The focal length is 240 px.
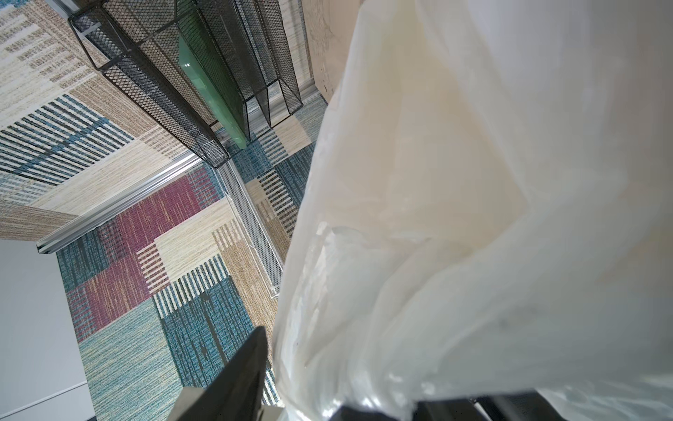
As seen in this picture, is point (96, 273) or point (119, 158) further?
point (96, 273)

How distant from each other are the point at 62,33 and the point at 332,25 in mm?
466

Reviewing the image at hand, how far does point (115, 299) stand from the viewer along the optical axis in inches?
26.86

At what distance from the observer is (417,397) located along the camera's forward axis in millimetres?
62

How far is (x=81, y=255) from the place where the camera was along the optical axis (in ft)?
2.358

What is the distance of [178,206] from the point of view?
2.439ft

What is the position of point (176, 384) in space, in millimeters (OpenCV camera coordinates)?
(-414, 433, 622)

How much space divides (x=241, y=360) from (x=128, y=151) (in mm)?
786

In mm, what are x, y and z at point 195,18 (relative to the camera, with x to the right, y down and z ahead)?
(-254, -329, 436)

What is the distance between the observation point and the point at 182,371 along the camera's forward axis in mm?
629

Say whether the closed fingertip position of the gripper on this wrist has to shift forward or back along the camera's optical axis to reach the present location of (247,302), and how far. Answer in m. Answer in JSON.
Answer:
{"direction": "forward", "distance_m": 0.570}

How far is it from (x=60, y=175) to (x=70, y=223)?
0.684 ft

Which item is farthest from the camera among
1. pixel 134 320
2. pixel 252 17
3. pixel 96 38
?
pixel 134 320

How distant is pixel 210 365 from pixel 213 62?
2.262 ft

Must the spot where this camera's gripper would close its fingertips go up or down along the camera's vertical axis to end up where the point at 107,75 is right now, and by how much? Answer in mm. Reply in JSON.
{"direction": "up", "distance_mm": 232}

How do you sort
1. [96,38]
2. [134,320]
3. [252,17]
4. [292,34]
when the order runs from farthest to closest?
[134,320] > [292,34] > [252,17] > [96,38]

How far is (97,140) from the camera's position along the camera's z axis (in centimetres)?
56.2

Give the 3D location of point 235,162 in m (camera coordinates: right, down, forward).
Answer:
(-0.319, -0.141, 0.772)

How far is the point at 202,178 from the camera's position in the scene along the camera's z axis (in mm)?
763

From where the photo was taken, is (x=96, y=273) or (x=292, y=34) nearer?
(x=292, y=34)

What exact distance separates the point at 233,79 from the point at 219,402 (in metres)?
0.679

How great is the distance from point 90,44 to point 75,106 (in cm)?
13.4

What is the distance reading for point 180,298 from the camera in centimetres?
67.5

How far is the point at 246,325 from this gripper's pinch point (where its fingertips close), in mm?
654

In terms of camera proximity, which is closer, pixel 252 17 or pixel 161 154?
pixel 252 17

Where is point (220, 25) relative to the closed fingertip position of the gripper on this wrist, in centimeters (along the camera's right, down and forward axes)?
(-24.0, -41.4, 40.6)

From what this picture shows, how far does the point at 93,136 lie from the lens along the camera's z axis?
0.549 meters
